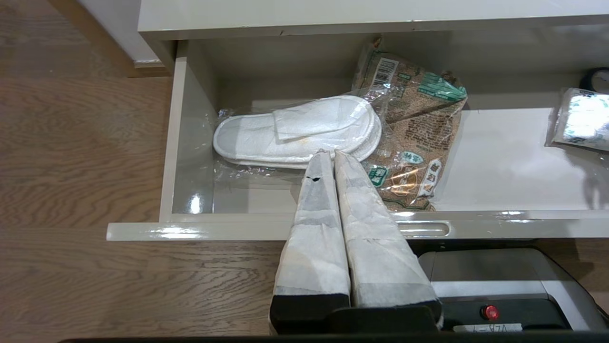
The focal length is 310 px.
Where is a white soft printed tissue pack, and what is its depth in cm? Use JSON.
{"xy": [582, 124], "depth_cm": 50.7}
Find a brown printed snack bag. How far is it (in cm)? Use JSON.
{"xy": [405, 166], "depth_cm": 48.1}
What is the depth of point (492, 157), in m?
0.543
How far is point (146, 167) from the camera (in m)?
0.963
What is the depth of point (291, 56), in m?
0.506
